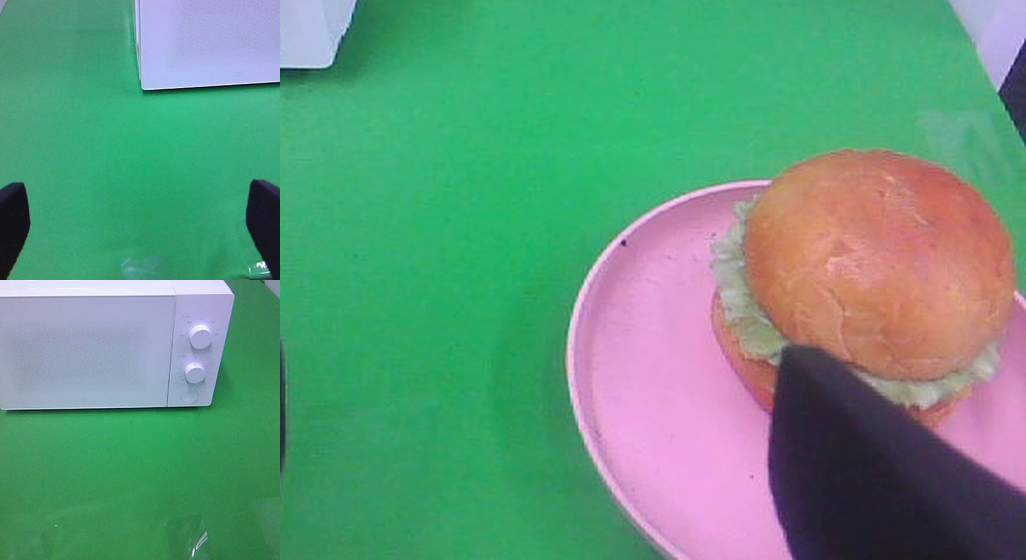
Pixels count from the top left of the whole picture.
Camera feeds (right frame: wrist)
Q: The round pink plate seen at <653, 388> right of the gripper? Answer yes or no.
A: Yes
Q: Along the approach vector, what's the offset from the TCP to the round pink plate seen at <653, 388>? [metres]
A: Approximately 0.224 metres
